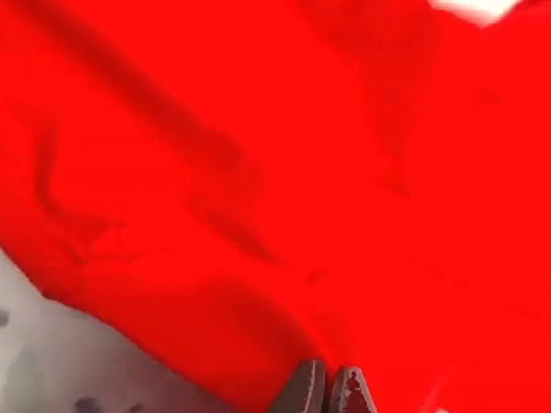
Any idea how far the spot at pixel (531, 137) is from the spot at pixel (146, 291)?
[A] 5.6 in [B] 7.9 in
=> B
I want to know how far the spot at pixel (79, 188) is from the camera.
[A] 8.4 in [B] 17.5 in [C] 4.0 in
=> A
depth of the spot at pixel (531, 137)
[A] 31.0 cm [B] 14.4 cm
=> A
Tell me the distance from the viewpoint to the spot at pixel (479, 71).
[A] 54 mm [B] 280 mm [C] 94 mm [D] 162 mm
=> B
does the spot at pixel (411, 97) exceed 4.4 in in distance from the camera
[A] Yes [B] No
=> A
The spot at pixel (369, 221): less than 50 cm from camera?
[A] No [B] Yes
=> B
